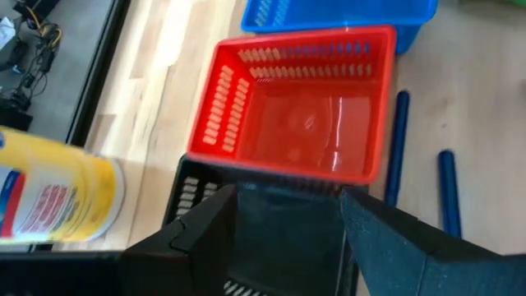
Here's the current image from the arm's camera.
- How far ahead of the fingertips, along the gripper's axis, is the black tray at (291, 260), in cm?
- 7.8 cm
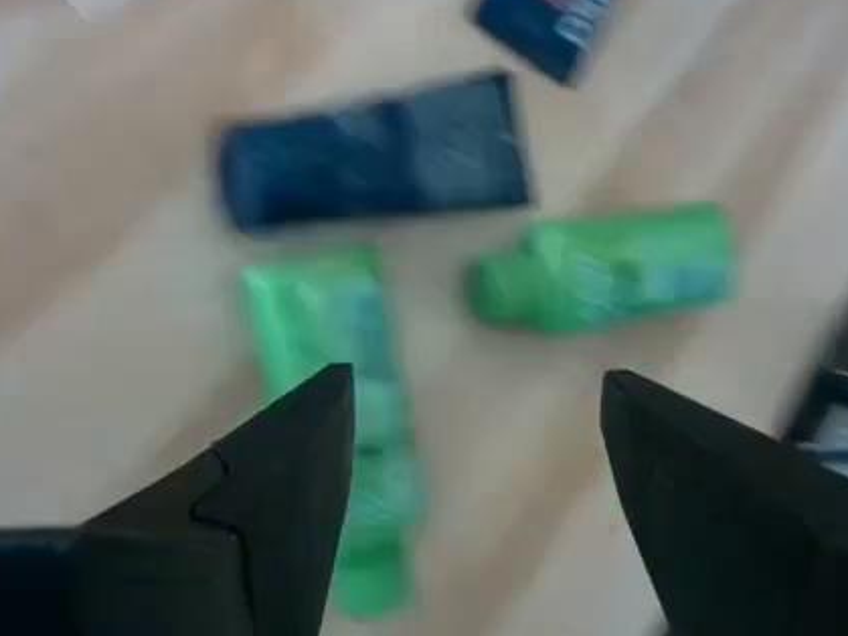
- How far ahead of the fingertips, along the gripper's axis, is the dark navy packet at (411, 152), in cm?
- 8.2 cm
